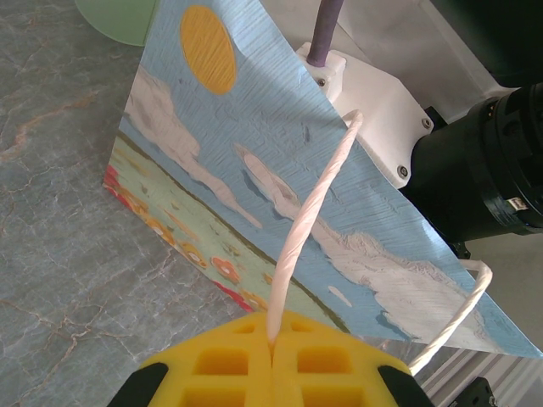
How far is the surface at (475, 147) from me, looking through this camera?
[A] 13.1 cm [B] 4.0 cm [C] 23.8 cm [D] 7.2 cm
A
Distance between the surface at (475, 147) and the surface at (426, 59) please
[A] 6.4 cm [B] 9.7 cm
A
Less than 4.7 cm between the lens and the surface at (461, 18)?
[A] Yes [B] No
B
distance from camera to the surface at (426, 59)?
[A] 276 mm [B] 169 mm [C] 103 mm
B
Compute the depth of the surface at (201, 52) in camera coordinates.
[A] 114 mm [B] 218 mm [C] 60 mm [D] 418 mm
A
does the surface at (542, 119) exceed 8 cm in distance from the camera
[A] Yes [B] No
A
